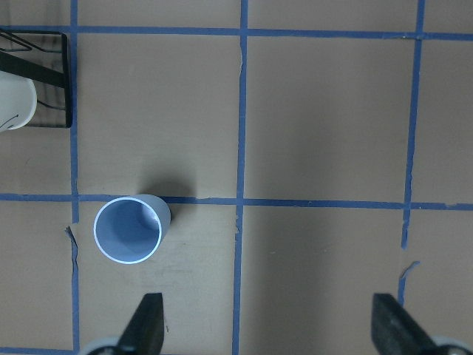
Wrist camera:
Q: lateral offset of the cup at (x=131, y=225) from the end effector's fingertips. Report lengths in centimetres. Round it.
16 cm left
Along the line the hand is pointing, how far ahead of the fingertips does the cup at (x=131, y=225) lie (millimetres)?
315 mm
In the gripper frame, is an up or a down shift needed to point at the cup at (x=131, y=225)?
down
